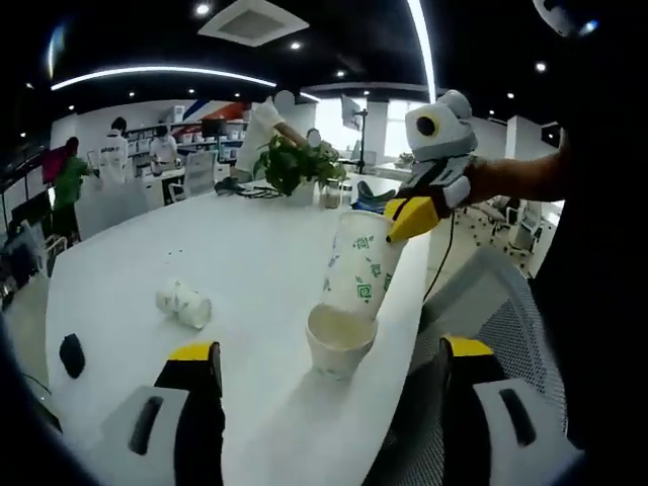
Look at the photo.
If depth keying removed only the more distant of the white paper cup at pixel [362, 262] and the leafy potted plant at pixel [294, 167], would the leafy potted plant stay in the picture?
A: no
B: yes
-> A
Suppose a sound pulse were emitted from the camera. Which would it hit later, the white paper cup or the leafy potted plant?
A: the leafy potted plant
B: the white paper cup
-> A
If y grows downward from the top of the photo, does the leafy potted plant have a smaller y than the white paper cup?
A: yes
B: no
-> A
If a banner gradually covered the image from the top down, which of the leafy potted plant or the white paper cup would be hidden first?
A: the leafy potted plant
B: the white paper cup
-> A
